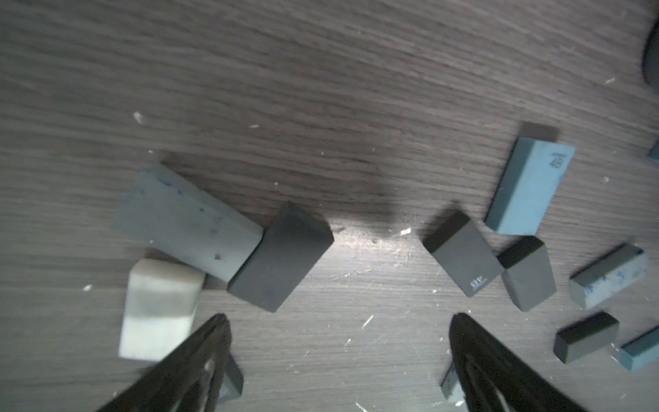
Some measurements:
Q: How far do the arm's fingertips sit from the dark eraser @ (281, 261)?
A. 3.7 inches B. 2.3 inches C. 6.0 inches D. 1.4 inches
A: D
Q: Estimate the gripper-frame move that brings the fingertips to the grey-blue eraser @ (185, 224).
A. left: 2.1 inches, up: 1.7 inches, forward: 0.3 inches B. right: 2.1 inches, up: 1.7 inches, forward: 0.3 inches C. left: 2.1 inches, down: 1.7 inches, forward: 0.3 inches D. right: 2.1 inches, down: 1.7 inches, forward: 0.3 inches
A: A
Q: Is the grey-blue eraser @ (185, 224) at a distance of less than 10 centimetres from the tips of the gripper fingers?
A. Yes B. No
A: A
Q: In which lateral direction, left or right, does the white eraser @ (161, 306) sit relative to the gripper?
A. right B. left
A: B
